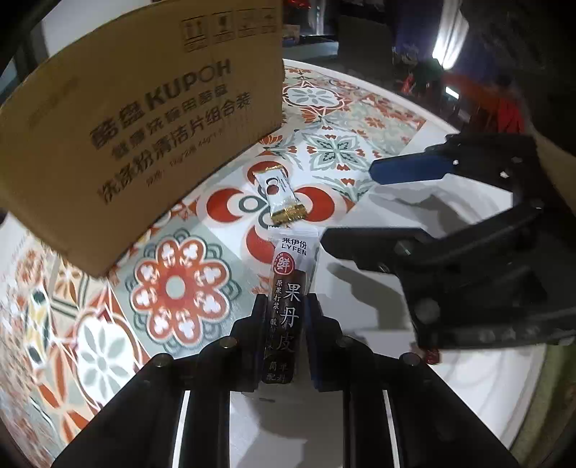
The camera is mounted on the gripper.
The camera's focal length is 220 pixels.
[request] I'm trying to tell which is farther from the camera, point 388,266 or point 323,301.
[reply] Point 323,301, it's more distant.
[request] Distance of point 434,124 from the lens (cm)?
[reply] 25 centimeters from the camera.
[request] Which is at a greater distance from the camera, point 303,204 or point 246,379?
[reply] Point 303,204, I'd say.
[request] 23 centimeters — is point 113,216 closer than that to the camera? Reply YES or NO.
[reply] YES.
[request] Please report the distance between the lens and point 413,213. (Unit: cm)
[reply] Its depth is about 16 centimeters.
